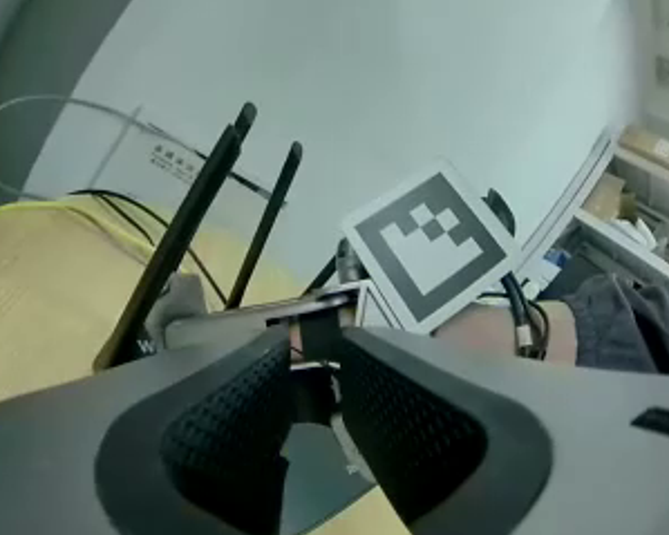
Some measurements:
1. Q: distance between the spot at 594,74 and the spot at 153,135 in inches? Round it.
77
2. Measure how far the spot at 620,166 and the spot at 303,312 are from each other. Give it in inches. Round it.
95
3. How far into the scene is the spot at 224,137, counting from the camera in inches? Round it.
5
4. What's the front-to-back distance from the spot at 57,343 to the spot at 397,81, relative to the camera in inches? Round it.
14
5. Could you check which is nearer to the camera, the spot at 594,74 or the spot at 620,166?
spot at 594,74
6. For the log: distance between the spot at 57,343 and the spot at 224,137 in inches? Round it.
9
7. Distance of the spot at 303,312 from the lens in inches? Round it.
6
